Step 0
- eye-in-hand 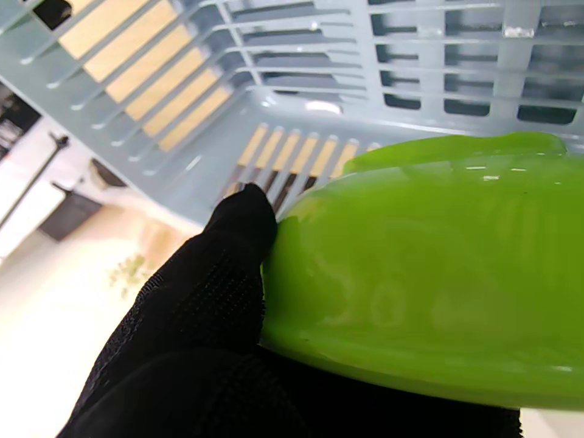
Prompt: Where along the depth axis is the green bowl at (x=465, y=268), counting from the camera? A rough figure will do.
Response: 8 centimeters

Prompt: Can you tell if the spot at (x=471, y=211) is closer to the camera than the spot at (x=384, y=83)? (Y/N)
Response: Y

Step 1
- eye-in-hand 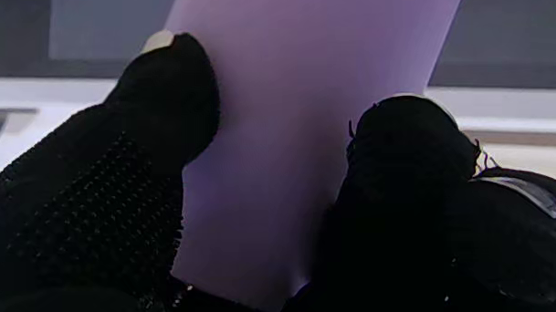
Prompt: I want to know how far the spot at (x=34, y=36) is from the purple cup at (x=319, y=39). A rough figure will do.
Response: 47 centimeters

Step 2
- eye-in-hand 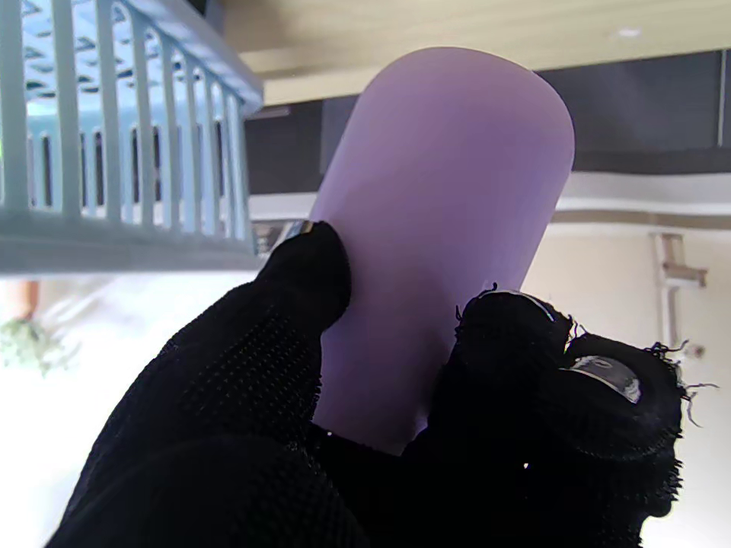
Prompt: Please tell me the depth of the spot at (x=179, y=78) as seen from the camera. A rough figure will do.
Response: 24 centimeters

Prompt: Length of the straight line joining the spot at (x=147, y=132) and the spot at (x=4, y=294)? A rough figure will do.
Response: 73 centimeters

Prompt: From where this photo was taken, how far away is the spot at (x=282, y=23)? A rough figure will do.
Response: 32 centimeters

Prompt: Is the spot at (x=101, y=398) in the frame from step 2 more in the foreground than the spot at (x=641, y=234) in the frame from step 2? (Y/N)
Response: N

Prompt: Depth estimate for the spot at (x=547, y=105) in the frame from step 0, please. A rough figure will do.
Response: 21 centimeters

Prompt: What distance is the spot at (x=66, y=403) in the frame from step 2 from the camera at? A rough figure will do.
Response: 64 centimeters

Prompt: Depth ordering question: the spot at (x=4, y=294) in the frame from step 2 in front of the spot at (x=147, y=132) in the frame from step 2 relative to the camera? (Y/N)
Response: N

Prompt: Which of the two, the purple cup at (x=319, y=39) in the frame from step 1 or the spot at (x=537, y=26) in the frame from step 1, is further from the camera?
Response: The spot at (x=537, y=26) in the frame from step 1

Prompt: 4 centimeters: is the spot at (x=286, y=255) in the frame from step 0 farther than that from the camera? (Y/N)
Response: Y

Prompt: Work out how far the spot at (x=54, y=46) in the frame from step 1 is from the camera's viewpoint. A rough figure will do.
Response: 49 centimeters

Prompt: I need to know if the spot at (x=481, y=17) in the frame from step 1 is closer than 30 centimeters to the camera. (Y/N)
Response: N

